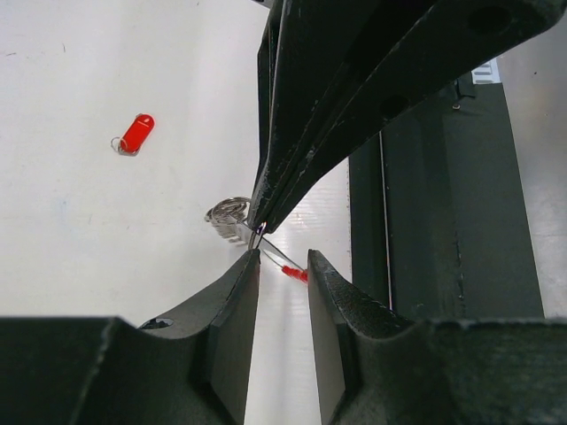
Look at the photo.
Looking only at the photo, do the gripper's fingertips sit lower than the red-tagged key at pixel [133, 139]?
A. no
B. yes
B

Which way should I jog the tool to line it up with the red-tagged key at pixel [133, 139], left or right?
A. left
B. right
A

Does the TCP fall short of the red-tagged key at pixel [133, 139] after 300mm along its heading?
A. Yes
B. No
B

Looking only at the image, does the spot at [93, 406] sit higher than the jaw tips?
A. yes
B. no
B

